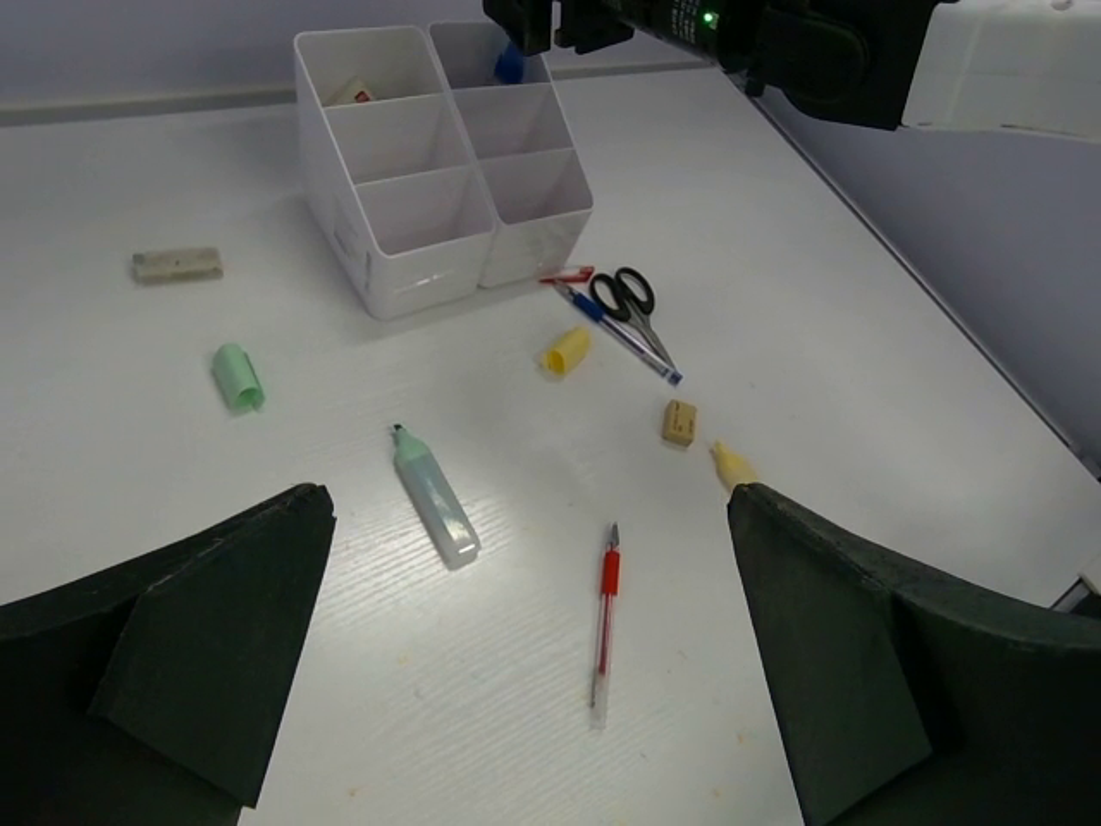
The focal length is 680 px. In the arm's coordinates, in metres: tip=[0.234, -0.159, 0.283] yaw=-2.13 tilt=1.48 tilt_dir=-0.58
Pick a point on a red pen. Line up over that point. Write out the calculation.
Red pen: pixel (609, 577)
Going straight down, the gripper lands at: (406, 721)
Gap right in the image ≈ 0.122 m
Gap up in the image ≈ 0.094 m
Image right, in the arm's axes = (cos(yaw), sin(yaw)) = (cos(-2.13), sin(-2.13)) = (-0.531, -0.848)
Image up, in the arm's axes = (-sin(yaw), cos(yaw)) = (0.848, -0.531)
Move = gap right * image right + gap up * image up = 0.122 * (-0.531, -0.848) + 0.094 * (0.848, -0.531) = (0.015, -0.153) m
Goal = tip + move = (0.234, -0.159) + (0.015, -0.153) = (0.249, -0.312) m
Distance to move = sqrt(0.015^2 + (-0.153)^2) = 0.154 m
Lined up to begin with (within 0.02 m)? 0.154 >= 0.02, so no
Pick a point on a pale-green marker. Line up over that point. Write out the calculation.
Pale-green marker: pixel (444, 520)
Going straight down, the gripper lands at: (406, 721)
Gap right in the image ≈ 0.009 m
Gap up in the image ≈ 0.119 m
Image right, in the arm's axes = (cos(yaw), sin(yaw)) = (cos(-2.13), sin(-2.13)) = (-0.531, -0.848)
Image up, in the arm's axes = (-sin(yaw), cos(yaw)) = (0.848, -0.531)
Move = gap right * image right + gap up * image up = 0.009 * (-0.531, -0.848) + 0.119 * (0.848, -0.531) = (0.096, -0.071) m
Goal = tip + move = (0.234, -0.159) + (0.096, -0.071) = (0.330, -0.230) m
Distance to move = sqrt(0.096^2 + (-0.071)^2) = 0.119 m
Lined up to begin with (within 0.02 m)? 0.119 >= 0.02, so no
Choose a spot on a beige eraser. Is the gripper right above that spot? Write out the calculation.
Beige eraser: pixel (678, 429)
Going straight down, the gripper lands at: (406, 721)
Gap right in the image ≈ 0.183 m
Gap up in the image ≈ 0.218 m
Image right, in the arm's axes = (cos(yaw), sin(yaw)) = (cos(-2.13), sin(-2.13)) = (-0.531, -0.848)
Image up, in the arm's axes = (-sin(yaw), cos(yaw)) = (0.848, -0.531)
Move = gap right * image right + gap up * image up = 0.183 * (-0.531, -0.848) + 0.218 * (0.848, -0.531) = (0.088, -0.271) m
Goal = tip + move = (0.234, -0.159) + (0.088, -0.271) = (0.322, -0.430) m
Distance to move = sqrt(0.088^2 + (-0.271)^2) = 0.285 m
Lined up (within 0.02 m)? 0.285 >= 0.02, so no
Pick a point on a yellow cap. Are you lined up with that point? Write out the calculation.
Yellow cap: pixel (563, 357)
Going straight down, the gripper lands at: (406, 721)
Gap right in the image ≈ 0.086 m
Gap up in the image ≈ 0.260 m
Image right, in the arm's axes = (cos(yaw), sin(yaw)) = (cos(-2.13), sin(-2.13)) = (-0.531, -0.848)
Image up, in the arm's axes = (-sin(yaw), cos(yaw)) = (0.848, -0.531)
Move = gap right * image right + gap up * image up = 0.086 * (-0.531, -0.848) + 0.260 * (0.848, -0.531) = (0.175, -0.211) m
Goal = tip + move = (0.234, -0.159) + (0.175, -0.211) = (0.409, -0.370) m
Distance to move = sqrt(0.175^2 + (-0.211)^2) = 0.274 m
Lined up (within 0.02 m)? 0.274 >= 0.02, so no
